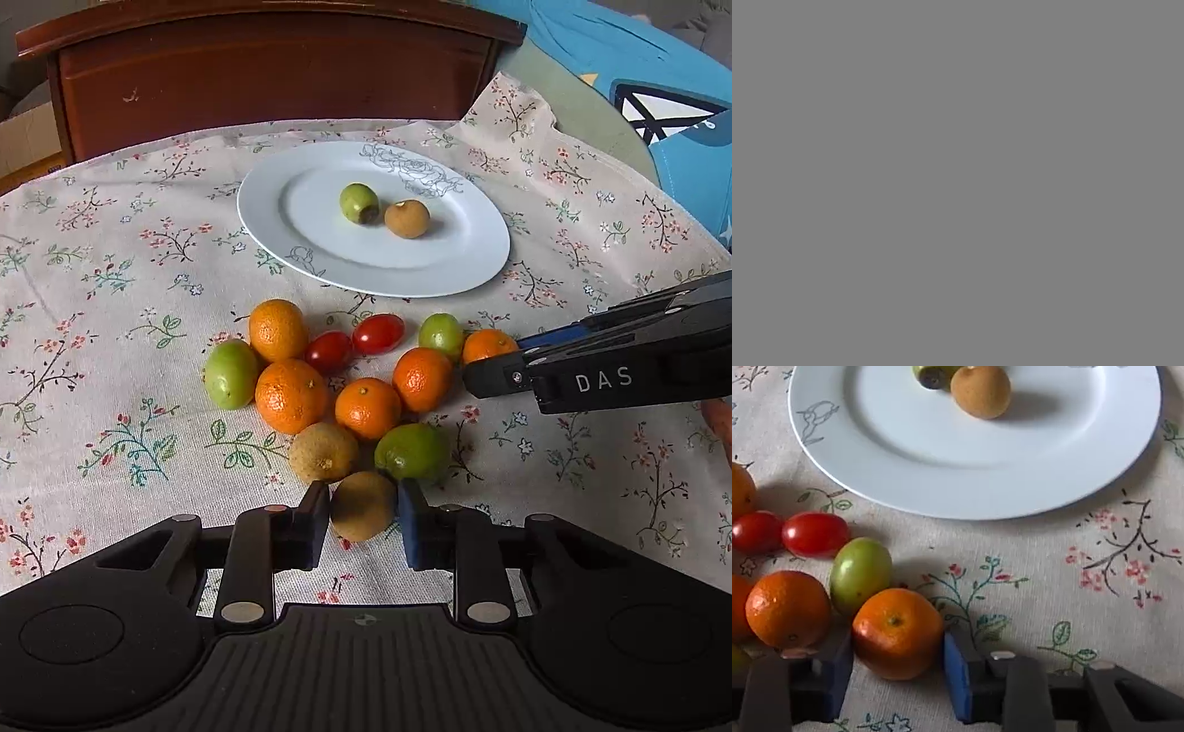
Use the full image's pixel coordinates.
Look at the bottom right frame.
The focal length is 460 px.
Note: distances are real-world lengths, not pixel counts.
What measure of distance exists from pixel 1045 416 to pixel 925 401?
6.3cm

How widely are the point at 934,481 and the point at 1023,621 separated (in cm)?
7.3

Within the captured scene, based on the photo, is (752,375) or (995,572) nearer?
(995,572)

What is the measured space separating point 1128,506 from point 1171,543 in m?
0.03

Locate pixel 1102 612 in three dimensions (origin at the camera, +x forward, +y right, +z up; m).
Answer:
(0.171, 0.057, -0.025)

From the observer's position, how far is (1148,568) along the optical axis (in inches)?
7.04

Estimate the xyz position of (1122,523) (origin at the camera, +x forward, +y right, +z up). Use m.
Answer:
(0.191, 0.073, 0.011)

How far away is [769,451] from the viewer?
0.755ft

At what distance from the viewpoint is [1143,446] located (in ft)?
0.65

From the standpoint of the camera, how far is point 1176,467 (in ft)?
0.67

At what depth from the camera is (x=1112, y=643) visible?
0.546 ft

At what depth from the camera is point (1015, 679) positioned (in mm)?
89

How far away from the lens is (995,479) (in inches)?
7.82

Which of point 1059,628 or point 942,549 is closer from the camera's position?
point 1059,628

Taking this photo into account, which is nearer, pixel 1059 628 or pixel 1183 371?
pixel 1059 628

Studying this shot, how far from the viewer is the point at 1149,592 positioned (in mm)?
173

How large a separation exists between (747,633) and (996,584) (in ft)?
0.34
